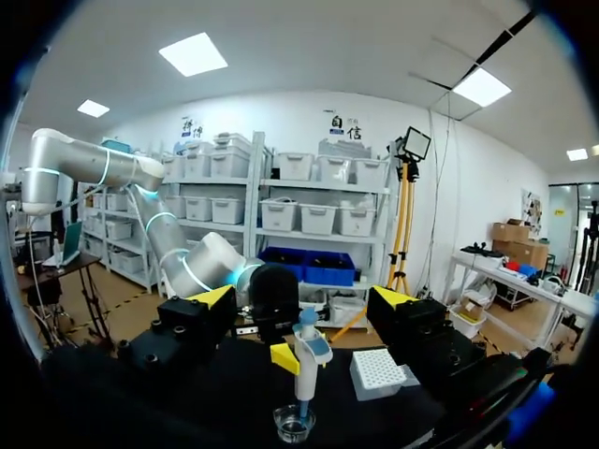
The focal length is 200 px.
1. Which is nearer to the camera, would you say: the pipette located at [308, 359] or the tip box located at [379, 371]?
The pipette.
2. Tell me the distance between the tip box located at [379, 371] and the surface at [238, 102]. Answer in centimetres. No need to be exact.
About 277 cm.
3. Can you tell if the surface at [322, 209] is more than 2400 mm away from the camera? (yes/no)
No.
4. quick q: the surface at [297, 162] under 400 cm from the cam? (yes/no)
Yes.
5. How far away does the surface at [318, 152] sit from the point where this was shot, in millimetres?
About 2084 mm.
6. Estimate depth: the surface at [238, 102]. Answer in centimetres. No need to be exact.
About 212 cm.
